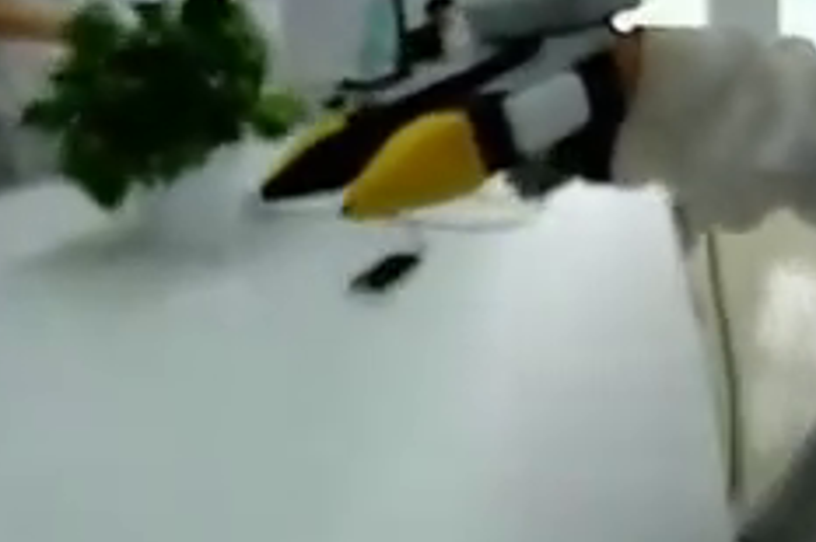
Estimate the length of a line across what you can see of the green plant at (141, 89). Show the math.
Physical size ≈ 29.0 cm
Endpoints: (42, 131), (261, 39)
Size in pixels = √((261 − 42)² + (131 − 39)²) = 238 px
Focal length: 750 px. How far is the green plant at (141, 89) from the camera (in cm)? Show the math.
Distance = focal length × physical size ÷ size in pixels = 750 × 29.0 ÷ 238 = 91.4 cm
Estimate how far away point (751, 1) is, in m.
4.31
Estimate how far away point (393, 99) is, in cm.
31.1
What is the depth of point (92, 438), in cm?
50.9
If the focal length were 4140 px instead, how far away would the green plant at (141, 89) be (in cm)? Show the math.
Distance = focal length × physical size ÷ size in pixels = 4140 × 29.0 ÷ 238 = 504.5 cm
